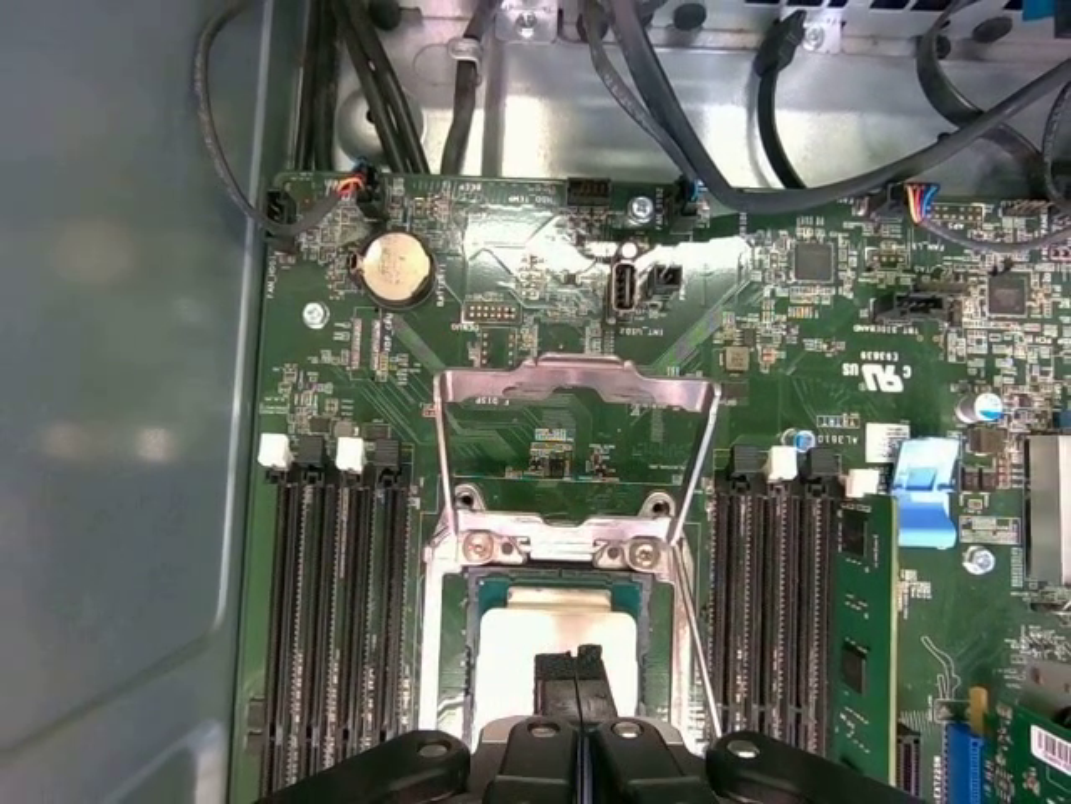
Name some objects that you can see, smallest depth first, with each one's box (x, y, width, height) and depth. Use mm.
black cable: [582, 0, 114, 181]; 142 mm
black cable: [611, 0, 460, 214]; 145 mm
green motherboard: [231, 176, 840, 628]; 174 mm
blue connector: [945, 724, 39, 80]; 180 mm
metal CPU socket bracket: [418, 353, 303, 376]; 183 mm
black RAM slot: [708, 492, 25, 232]; 185 mm
black RAM slot: [261, 471, 42, 325]; 186 mm
black cable: [915, 0, 128, 198]; 186 mm
black RAM slot: [336, 486, 39, 274]; 187 mm
blue connector: [890, 437, 71, 112]; 188 mm
black RAM slot: [373, 474, 35, 268]; 188 mm
black cable: [753, 10, 54, 179]; 204 mm
black cable: [345, 0, 85, 174]; 208 mm
black cable: [331, 0, 79, 173]; 209 mm
black cable: [440, 0, 60, 176]; 212 mm
black cable: [313, 0, 27, 171]; 216 mm

